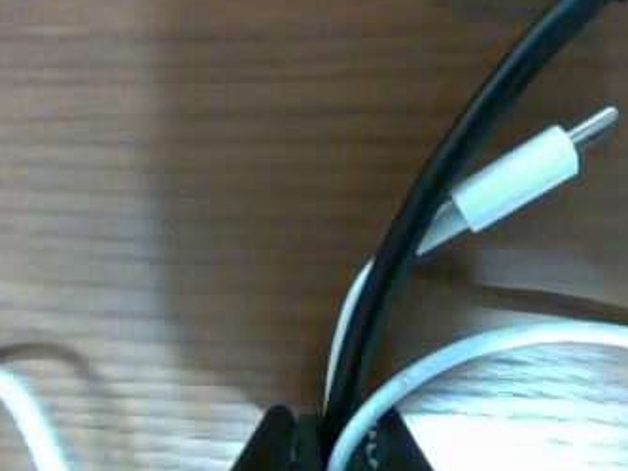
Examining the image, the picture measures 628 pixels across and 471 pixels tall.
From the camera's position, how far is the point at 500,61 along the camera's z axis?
0.083m

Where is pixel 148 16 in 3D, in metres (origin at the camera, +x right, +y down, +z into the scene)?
(-0.024, -0.031, 0.088)

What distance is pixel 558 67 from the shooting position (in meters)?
0.082

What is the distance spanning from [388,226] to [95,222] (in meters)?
0.046

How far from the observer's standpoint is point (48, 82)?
0.092 meters

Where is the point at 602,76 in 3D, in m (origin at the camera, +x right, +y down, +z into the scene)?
(0.039, -0.022, 0.082)

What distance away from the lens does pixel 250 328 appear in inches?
3.91

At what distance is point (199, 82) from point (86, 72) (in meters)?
0.017

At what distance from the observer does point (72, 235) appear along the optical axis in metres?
0.099

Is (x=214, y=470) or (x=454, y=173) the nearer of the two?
(x=454, y=173)

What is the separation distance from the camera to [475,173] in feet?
0.288

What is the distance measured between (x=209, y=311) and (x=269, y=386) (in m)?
0.016

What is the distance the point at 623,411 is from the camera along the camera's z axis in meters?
0.095

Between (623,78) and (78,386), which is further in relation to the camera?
(78,386)

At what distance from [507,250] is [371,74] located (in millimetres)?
33

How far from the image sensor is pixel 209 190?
94 millimetres

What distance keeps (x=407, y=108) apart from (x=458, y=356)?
39mm

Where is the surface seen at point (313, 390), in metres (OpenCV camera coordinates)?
(0.000, 0.025, 0.101)

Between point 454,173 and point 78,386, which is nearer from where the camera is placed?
point 454,173

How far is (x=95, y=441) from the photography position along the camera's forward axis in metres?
0.109

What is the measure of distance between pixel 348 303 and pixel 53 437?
0.059 metres
